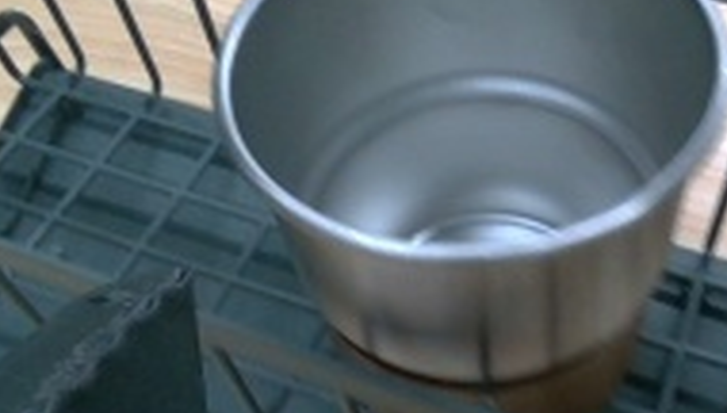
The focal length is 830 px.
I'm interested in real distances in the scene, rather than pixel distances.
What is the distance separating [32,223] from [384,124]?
0.424 feet

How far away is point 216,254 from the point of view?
0.731 feet

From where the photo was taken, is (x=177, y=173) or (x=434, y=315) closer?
(x=434, y=315)

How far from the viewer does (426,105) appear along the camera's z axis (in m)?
0.17

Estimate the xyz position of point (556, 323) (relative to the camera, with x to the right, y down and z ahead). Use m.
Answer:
(0.029, 0.017, 0.121)

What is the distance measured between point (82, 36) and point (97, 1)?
0.02 metres

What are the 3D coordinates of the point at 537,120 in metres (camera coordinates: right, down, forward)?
(0.037, -0.018, 0.173)

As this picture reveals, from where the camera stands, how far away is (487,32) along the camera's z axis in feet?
0.55

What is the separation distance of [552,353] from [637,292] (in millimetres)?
17

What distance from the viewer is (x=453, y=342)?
124 millimetres

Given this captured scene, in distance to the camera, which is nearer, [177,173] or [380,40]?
[380,40]

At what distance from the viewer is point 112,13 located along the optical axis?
1.185 feet

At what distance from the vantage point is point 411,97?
174 mm

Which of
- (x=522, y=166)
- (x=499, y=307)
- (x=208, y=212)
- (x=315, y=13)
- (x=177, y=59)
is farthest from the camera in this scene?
(x=177, y=59)

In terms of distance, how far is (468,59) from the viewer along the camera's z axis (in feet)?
0.56

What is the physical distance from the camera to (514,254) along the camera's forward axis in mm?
104

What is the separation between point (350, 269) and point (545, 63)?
7.4 centimetres

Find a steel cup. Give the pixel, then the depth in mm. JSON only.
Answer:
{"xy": [476, 120], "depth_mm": 176}
